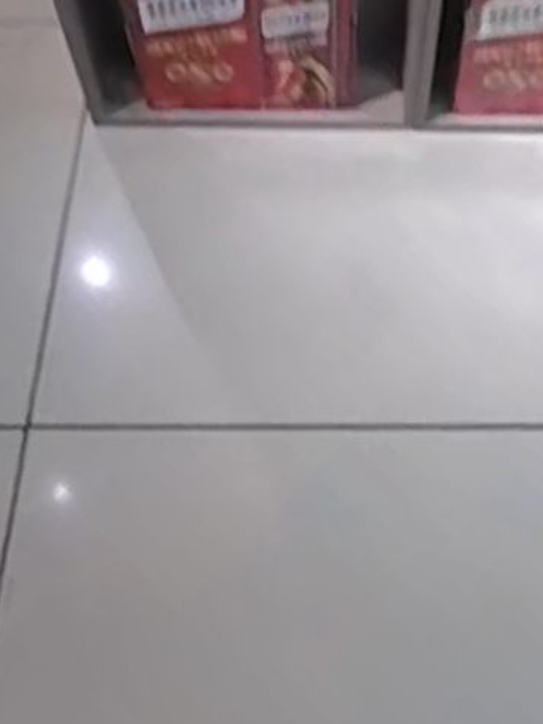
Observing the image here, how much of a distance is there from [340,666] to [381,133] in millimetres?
632

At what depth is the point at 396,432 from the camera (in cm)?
93.6

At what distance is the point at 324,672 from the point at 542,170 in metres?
0.634

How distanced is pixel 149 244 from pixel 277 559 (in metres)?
0.431

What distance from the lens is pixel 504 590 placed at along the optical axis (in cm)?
90.4

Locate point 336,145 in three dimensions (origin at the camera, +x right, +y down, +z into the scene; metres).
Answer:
(0.081, -0.267, 1.119)

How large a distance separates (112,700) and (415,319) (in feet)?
1.791

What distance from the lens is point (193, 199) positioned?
45.05 inches

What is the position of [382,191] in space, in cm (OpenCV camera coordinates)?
(13.7, -20.9, 110.8)

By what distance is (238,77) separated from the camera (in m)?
1.096

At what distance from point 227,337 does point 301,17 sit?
382 millimetres

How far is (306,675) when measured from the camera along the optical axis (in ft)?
3.118

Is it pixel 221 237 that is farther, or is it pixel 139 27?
pixel 221 237

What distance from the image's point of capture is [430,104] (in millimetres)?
1097

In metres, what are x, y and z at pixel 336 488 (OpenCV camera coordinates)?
(0.069, 0.134, 0.950)

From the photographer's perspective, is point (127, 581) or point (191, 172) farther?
point (191, 172)

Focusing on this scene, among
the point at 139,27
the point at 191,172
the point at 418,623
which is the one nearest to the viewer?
the point at 418,623

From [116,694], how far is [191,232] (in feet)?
1.800

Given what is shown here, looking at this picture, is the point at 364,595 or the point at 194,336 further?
the point at 194,336

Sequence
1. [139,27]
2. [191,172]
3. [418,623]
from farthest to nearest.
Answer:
1. [191,172]
2. [139,27]
3. [418,623]

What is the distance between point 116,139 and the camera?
1141mm

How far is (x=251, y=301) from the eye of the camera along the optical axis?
1132 millimetres

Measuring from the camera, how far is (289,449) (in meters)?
0.954
